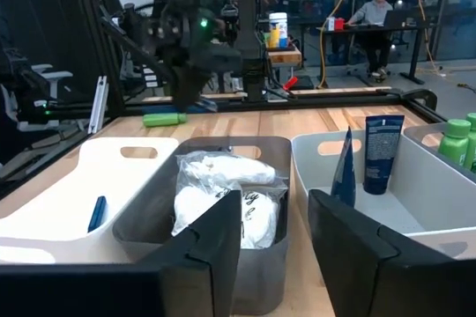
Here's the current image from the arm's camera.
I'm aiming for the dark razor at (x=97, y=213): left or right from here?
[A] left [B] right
A
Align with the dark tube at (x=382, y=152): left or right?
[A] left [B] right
B
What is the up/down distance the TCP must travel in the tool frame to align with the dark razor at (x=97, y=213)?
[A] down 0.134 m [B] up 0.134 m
A
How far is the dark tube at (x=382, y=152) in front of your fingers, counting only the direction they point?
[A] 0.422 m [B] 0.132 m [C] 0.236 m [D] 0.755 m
C
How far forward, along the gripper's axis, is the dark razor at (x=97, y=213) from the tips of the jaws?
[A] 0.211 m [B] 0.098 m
A
